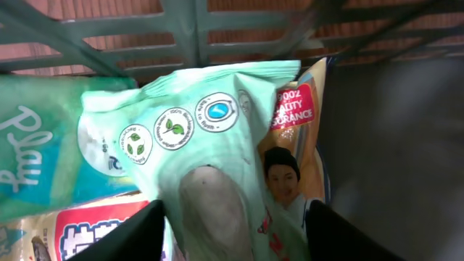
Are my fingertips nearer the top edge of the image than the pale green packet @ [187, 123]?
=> No.
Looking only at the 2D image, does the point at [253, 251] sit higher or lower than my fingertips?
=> In the 2D image, the point at [253, 251] appears lower than the fingertips.
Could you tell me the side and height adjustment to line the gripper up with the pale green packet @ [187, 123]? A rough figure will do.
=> Slide 15mm left and 39mm up.
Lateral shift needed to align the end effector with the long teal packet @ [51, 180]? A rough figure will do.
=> Roughly 68mm left.
